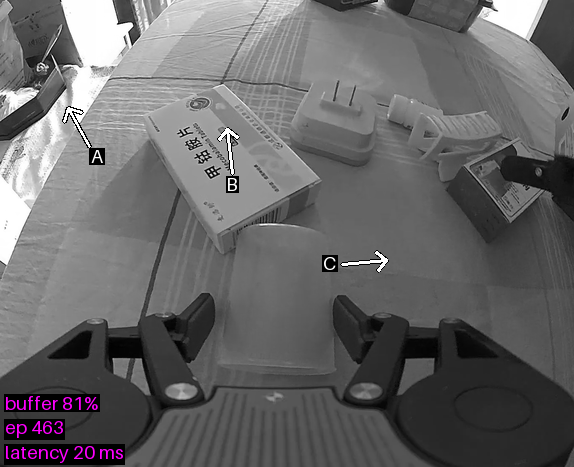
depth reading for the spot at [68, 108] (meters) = 0.609
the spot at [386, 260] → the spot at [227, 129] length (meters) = 0.134
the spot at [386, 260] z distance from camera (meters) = 0.191
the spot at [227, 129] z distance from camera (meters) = 0.199
